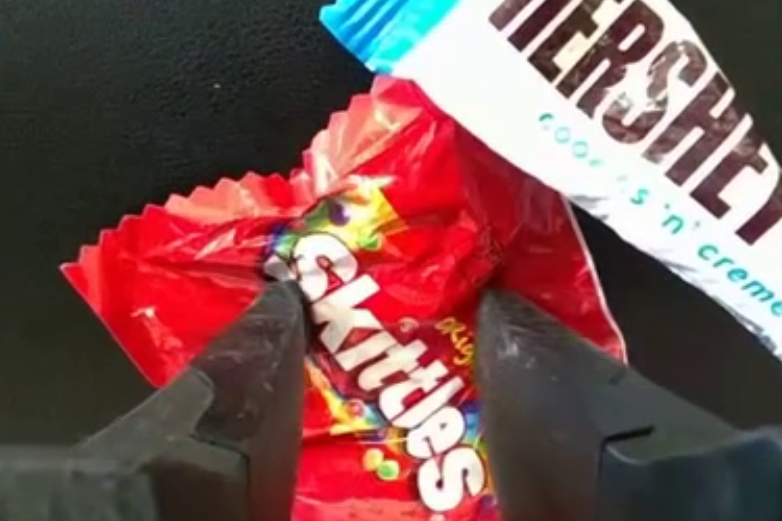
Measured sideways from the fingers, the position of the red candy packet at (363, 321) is 4 mm to the left.
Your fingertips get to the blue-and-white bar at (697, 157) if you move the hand 40 mm to the right, 30 mm up and 10 mm back.
